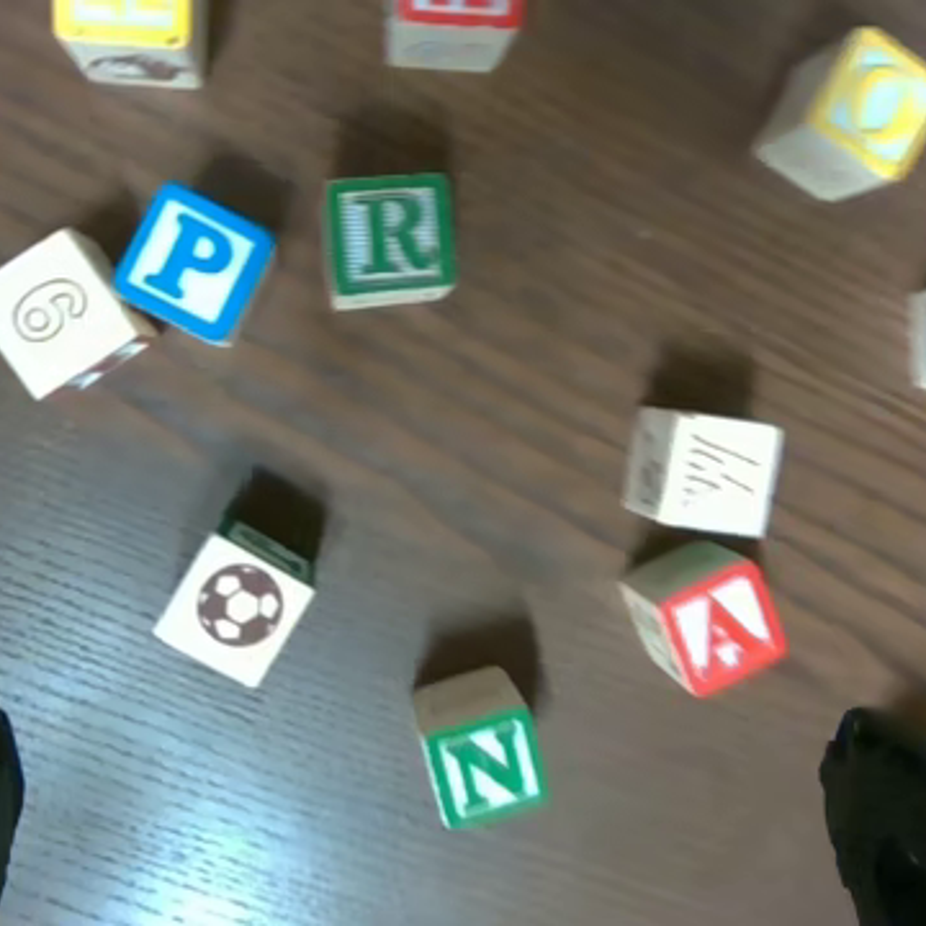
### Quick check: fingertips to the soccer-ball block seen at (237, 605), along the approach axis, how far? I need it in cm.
10.1

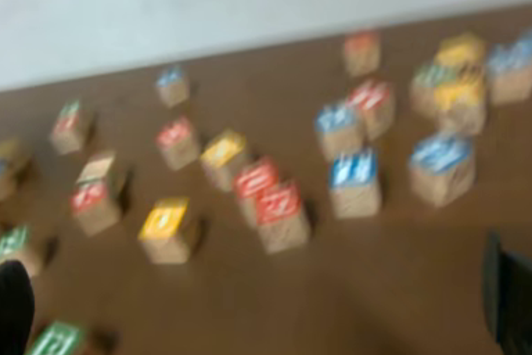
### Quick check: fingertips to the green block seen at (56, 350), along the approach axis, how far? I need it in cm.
11.9

